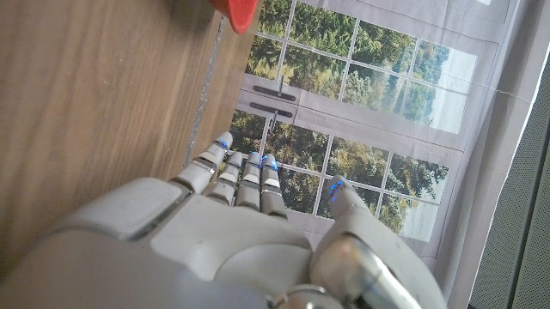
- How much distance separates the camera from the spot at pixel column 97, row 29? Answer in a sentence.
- It's 112 mm away.
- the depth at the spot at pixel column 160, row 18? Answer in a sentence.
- The depth is 160 mm.
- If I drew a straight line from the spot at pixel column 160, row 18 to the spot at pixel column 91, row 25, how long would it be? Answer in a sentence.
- I get 66 mm.
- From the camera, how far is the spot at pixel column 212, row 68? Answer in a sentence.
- Its depth is about 301 mm.
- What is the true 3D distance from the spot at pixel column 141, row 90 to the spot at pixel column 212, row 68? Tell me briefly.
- 162 mm
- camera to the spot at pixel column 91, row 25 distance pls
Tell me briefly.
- Around 108 mm.
